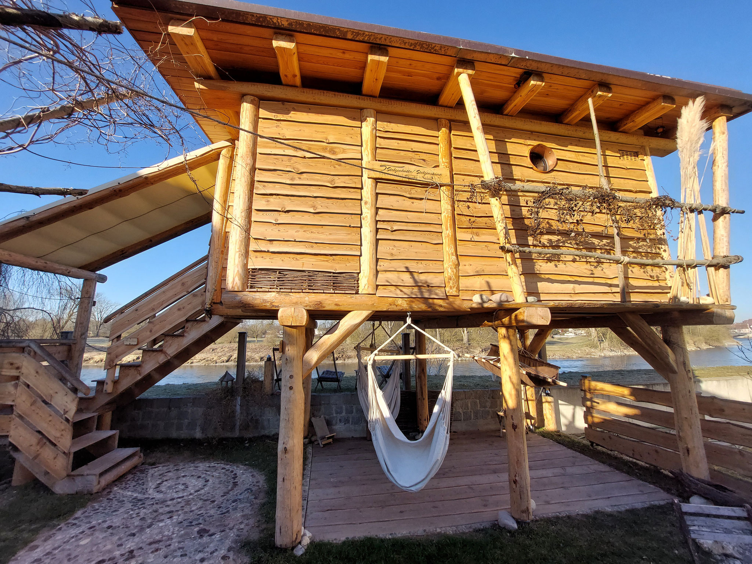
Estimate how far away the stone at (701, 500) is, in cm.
357.8
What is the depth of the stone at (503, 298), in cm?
314.8
